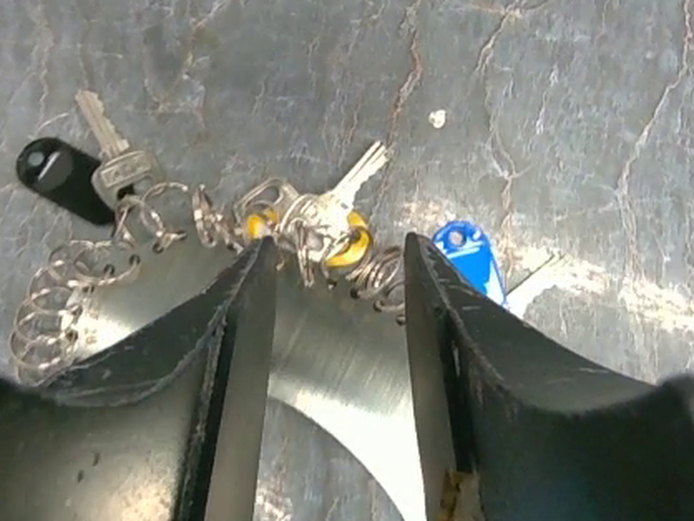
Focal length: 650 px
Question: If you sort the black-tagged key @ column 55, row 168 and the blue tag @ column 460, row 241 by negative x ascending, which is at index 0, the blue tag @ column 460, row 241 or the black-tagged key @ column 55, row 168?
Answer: The blue tag.

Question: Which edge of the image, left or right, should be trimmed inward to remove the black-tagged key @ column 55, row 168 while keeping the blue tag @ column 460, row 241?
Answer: Left.

